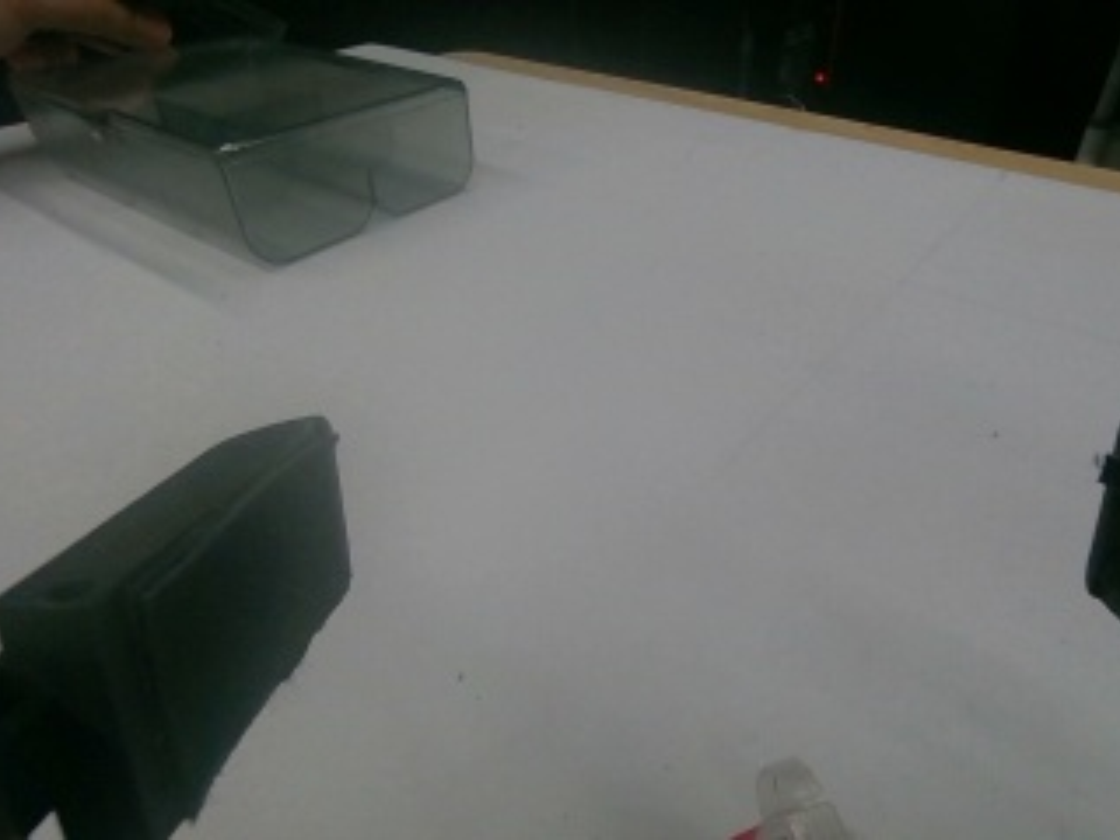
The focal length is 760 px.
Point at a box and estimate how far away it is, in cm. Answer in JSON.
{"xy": [267, 145], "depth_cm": 28.8}
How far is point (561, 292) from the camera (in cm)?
28.8
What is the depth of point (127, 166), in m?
0.33
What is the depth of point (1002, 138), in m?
1.56
